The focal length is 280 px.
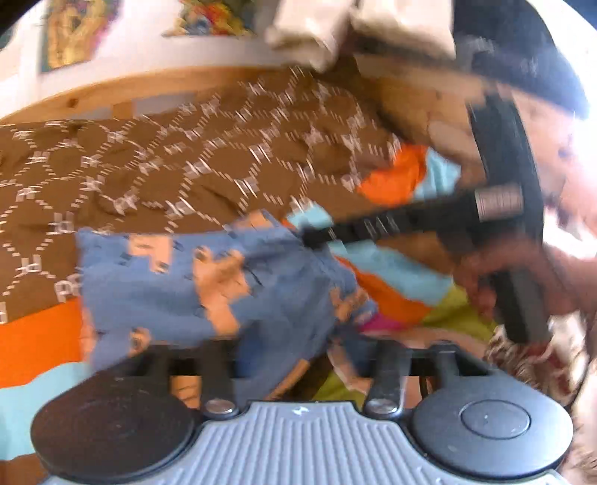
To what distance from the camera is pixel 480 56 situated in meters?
0.33

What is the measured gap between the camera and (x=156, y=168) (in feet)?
1.06

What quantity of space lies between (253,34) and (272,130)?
1.209ft

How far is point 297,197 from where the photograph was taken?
1.131ft

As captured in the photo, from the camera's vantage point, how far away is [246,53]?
0.53m

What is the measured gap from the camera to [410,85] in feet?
1.62

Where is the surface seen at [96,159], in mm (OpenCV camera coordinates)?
(-338, -162, 337)

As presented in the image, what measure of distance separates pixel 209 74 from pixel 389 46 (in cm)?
42.1

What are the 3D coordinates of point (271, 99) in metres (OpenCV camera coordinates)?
(-0.060, -0.295, 0.448)

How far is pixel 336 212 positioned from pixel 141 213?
0.765ft

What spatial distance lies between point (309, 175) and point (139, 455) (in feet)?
1.19

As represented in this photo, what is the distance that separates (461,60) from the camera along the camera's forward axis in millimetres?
371

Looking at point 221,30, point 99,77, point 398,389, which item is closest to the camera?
point 398,389

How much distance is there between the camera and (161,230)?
27.1cm

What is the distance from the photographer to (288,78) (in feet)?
1.47

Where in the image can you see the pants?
[209, 291]

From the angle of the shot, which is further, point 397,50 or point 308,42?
point 397,50

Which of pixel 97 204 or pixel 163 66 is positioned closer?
pixel 97 204
